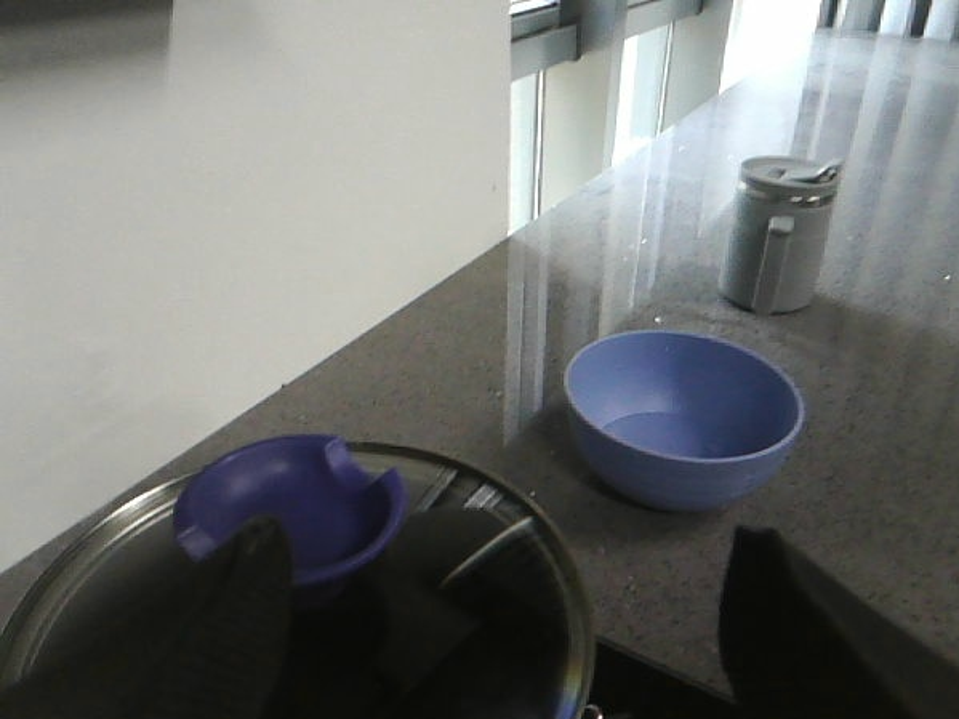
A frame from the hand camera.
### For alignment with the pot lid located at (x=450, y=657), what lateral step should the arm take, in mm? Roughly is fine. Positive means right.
-16

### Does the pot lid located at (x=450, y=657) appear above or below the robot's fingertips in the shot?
below

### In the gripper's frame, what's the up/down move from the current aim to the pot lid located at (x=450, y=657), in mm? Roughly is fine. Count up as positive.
-91

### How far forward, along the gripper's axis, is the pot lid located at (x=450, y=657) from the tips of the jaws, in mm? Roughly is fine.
87

